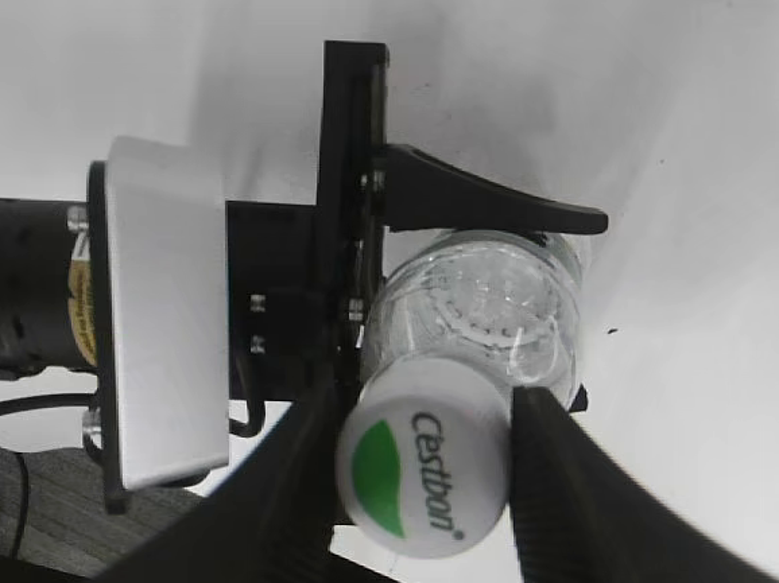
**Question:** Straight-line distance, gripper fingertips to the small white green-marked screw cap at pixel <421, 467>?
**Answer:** I estimate 1.6 centimetres.

